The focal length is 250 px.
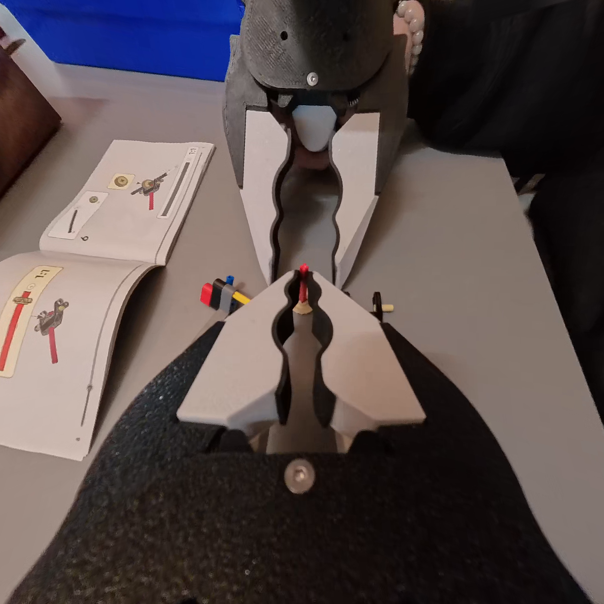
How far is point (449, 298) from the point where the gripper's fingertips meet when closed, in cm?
10.4

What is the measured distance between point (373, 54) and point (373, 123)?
28mm

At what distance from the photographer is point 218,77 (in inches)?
11.37

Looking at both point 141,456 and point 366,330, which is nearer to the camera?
point 141,456

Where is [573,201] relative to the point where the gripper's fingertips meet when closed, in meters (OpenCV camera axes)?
(0.221, -0.068, 0.054)

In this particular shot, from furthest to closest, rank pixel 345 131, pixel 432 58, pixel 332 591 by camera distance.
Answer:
pixel 432 58 > pixel 345 131 > pixel 332 591

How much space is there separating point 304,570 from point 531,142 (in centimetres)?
31.4

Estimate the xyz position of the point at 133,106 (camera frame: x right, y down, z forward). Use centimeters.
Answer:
(-18.6, -21.6, 27.9)

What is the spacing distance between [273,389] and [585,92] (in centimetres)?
30.3

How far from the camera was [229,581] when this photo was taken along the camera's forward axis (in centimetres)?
3.8

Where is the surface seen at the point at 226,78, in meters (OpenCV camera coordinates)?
(-0.040, -0.120, 0.135)

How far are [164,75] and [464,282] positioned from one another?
1.309 feet

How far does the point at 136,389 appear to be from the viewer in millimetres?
156

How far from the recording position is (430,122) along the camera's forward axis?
0.224m

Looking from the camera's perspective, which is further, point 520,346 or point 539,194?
point 539,194

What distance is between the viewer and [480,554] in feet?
0.134

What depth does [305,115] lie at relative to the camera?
0.150 m

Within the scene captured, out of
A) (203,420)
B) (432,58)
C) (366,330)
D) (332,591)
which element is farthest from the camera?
(432,58)

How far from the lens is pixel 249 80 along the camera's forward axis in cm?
13.4

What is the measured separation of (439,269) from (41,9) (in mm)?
479

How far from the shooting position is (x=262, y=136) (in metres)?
0.141

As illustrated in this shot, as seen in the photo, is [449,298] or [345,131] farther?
[449,298]

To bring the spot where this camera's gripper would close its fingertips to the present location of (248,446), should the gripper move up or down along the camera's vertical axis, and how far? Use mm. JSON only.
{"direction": "down", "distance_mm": 48}

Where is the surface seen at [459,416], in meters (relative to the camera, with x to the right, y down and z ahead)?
(0.040, 0.029, 0.065)

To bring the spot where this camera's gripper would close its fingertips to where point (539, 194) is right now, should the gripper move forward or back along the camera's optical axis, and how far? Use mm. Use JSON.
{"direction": "forward", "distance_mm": 88}

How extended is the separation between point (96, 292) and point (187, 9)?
0.917 feet

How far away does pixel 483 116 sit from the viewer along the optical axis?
0.669 ft
